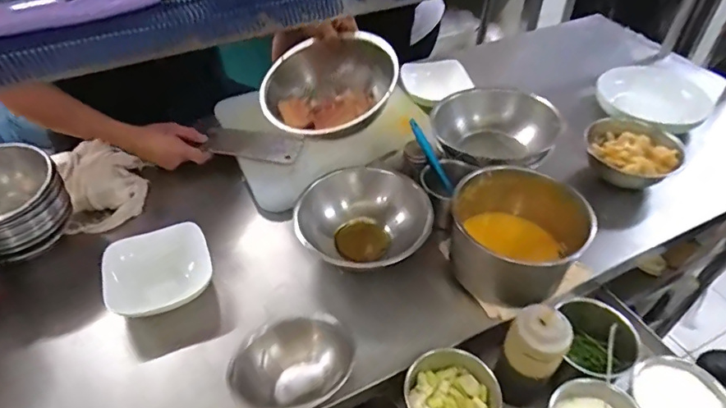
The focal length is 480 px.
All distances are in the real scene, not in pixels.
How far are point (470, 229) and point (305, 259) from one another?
0.28m

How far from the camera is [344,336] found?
61.6 centimetres

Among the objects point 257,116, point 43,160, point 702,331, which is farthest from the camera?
point 702,331

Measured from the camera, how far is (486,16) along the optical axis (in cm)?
194.2

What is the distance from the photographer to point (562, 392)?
2.031 feet

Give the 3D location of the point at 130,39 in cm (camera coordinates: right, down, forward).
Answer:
(-21.6, -15.3, 45.0)

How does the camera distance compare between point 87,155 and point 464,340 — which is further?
point 87,155

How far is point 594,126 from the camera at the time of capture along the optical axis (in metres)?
0.91

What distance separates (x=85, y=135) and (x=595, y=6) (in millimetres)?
1843

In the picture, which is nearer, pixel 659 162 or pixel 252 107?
pixel 659 162

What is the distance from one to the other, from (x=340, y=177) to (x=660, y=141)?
0.58 metres

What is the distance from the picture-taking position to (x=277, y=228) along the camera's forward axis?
2.722 ft

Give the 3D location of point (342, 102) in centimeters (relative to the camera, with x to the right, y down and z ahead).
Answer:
(-3.2, -16.3, 77.4)

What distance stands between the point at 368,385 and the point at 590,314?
329mm

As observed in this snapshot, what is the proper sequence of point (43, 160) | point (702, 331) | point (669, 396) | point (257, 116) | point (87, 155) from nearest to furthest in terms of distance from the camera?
1. point (669, 396)
2. point (43, 160)
3. point (87, 155)
4. point (257, 116)
5. point (702, 331)

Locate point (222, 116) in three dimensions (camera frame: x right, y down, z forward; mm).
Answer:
(-280, -173, 960)

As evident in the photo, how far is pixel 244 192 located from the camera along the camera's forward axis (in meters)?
0.88

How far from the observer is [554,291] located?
0.71m

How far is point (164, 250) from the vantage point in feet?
2.53

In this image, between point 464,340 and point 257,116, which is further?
point 257,116

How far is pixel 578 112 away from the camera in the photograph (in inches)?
39.98

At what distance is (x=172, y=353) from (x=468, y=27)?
68.14 inches

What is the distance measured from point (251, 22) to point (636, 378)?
63.6 cm
